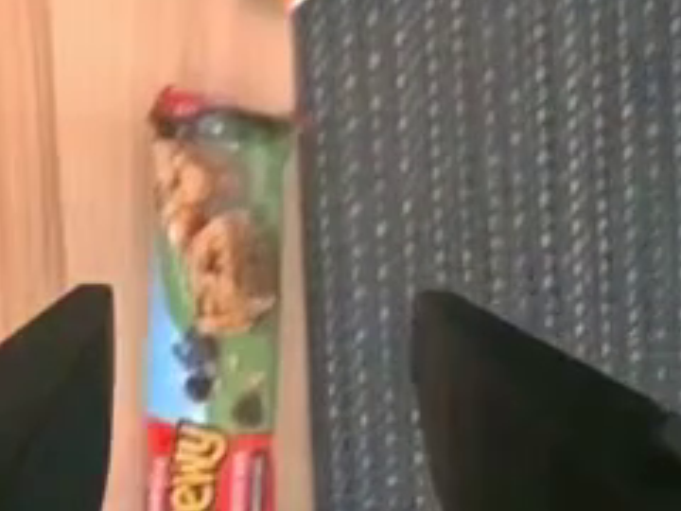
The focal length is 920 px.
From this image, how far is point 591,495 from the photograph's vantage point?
0.220 feet

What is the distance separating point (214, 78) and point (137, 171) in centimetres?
3.0

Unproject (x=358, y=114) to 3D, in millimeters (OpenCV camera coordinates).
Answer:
(4, -35, 230)

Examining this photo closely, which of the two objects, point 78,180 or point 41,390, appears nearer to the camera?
point 41,390

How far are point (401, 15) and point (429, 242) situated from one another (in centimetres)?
5.7

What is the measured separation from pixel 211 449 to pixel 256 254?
0.046m

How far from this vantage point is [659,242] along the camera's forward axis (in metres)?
0.250

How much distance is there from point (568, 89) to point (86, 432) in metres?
0.195

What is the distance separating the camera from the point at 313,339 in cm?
23.5

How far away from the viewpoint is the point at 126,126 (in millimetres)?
219

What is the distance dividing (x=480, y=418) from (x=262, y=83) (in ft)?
0.509

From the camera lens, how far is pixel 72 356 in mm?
80

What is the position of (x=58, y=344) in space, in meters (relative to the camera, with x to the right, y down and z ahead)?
(-0.026, 0.008, 0.082)

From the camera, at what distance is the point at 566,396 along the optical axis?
79mm

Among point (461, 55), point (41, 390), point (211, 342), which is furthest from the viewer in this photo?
point (461, 55)

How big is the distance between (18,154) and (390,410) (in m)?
0.112

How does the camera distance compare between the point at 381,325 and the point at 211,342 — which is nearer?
the point at 211,342

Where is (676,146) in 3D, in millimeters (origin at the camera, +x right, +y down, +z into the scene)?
(84, -28, 248)

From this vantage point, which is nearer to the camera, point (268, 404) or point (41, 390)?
point (41, 390)

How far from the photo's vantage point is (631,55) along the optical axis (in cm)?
24.3

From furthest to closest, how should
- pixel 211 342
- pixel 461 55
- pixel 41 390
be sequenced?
pixel 461 55 > pixel 211 342 > pixel 41 390

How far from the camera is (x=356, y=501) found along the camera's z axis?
0.242m

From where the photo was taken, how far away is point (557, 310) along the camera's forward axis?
24.7 cm
